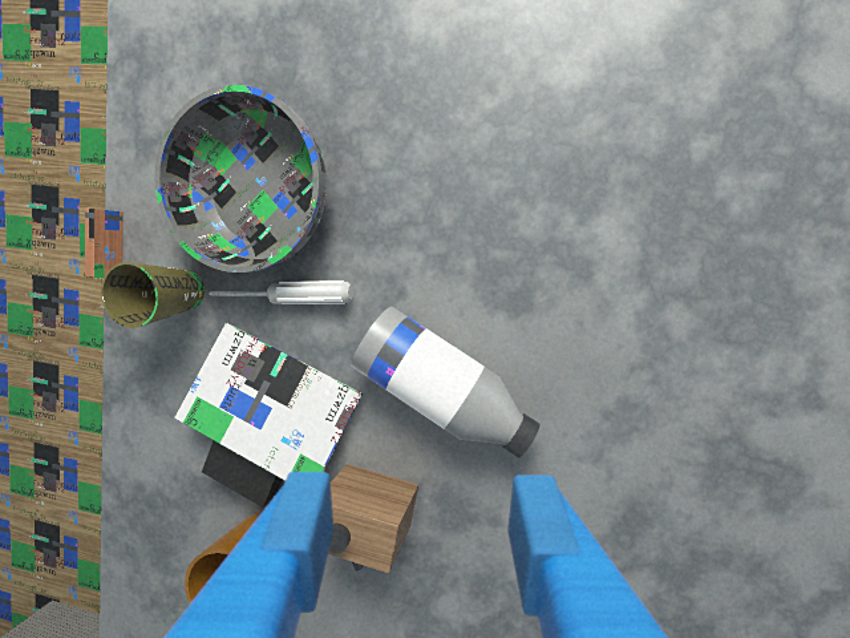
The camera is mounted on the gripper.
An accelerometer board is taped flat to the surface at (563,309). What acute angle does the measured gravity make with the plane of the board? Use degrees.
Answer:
90
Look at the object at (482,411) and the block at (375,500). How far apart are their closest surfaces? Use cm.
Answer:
6.7
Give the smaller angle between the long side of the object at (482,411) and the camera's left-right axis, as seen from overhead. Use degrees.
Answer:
32
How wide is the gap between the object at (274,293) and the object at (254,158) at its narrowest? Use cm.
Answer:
1.7
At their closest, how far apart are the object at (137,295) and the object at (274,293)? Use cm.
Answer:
1.1
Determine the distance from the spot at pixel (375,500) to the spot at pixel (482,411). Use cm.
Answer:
11.6
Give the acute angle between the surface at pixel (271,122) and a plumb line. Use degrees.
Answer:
45
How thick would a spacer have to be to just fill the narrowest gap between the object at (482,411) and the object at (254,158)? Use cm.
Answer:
8.1
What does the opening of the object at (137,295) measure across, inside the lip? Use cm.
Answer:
4.8
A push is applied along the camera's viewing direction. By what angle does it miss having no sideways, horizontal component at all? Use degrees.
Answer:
14
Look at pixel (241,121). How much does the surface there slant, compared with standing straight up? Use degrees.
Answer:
43
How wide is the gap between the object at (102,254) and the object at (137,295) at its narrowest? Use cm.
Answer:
4.5
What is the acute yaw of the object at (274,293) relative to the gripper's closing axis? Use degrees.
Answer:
2
